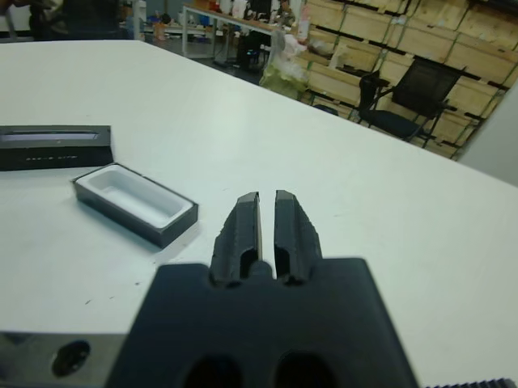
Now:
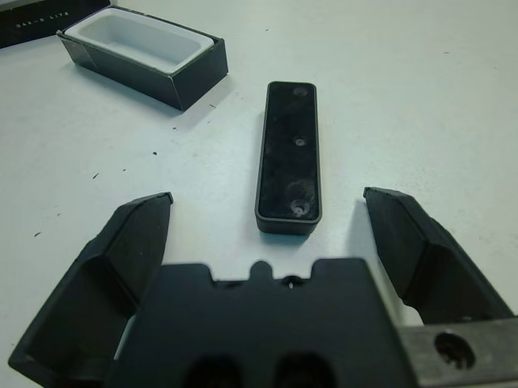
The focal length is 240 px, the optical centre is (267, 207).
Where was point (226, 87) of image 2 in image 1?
[195, 231]
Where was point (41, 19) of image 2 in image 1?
[50, 158]
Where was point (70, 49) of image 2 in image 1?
[77, 191]
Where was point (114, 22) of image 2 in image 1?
[116, 175]
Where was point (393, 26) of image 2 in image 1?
[309, 192]
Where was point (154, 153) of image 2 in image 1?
[137, 283]
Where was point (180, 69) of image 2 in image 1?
[167, 226]
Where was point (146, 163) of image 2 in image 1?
[129, 292]
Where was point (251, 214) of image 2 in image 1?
hidden
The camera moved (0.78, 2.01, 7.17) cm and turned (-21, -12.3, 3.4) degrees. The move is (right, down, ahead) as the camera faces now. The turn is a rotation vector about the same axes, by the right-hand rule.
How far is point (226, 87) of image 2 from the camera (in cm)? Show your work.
Match in image 1: (195, 231)
Lens distortion: small
With the camera's turn undone = (195, 231) rotated by (21, 12.3, -3.4) degrees = (247, 145)
Shift in y = 145 - 87 = 58 px
Pixels from centre = 145 - 207 = -62 px
Depth = (focal length * move down - pixels from centre * move ahead) / shift = (240 * 2.01 - (-62) * 7.17) / 58 = (482.4 - (-444.54)) / 58 = 926.94 / 58 = 16.0 cm
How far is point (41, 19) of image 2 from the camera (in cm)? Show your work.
Match in image 1: (50, 158)
Lens distortion: too large to triangulate
Depth by eye ≈ 18.3 cm
